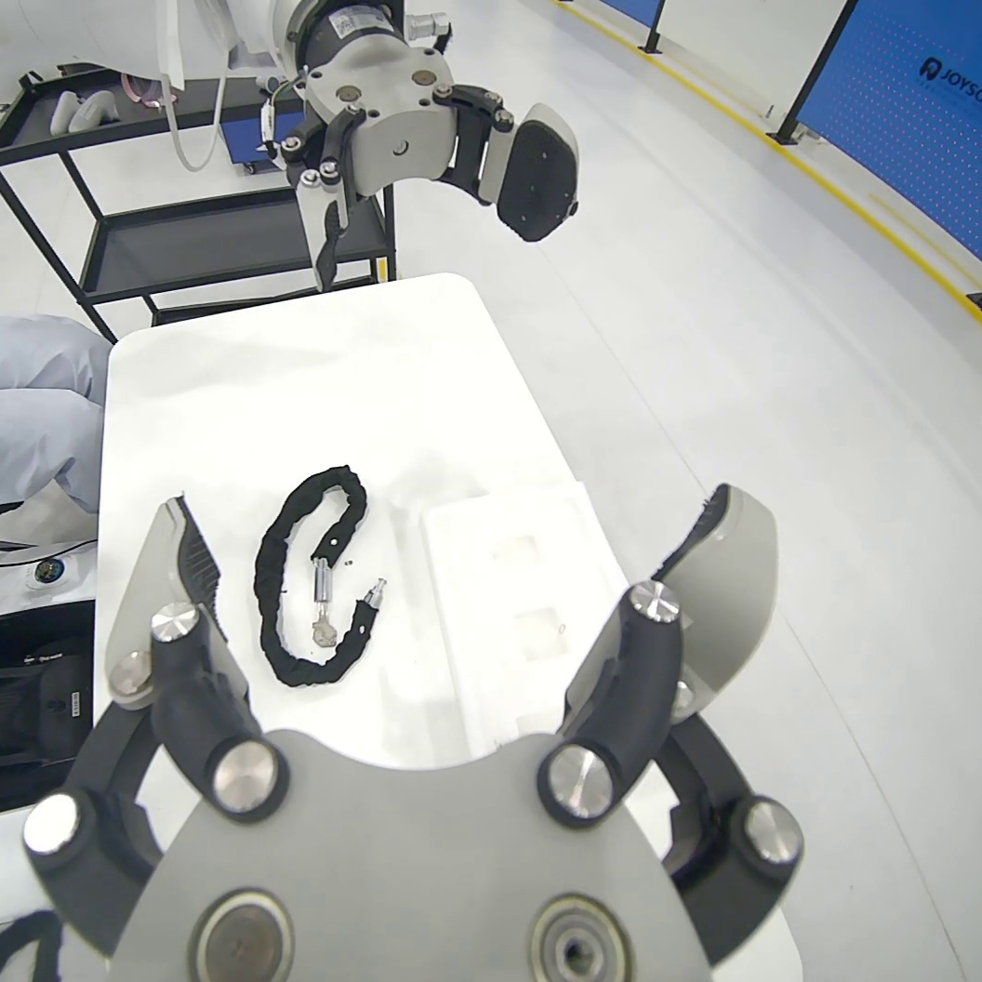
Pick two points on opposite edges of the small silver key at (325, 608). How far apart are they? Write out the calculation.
True span ~ 9.6 cm
Edges: (325, 560), (325, 647)
Span in the image = 647 - 560 = 87 px
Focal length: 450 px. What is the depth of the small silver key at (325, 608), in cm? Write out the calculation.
Depth = focal length * true span / span in the image = 450 * 9.6 / 87 = 49.7 cm
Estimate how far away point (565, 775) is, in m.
0.056
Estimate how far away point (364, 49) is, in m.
0.213
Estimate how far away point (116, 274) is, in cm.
105.2
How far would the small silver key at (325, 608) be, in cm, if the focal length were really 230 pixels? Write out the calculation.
Depth = focal length * true span / span in the image = 230 * 9.6 / 87 = 25.4 cm
